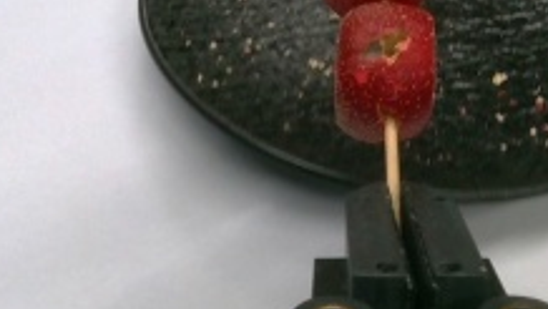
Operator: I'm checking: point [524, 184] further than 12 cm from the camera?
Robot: yes
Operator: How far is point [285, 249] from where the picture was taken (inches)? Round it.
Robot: 7 in
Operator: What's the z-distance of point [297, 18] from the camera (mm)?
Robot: 227 mm
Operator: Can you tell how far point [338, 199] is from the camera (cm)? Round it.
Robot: 18 cm
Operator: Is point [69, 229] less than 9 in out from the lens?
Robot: yes
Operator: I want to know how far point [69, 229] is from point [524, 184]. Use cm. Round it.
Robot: 14 cm
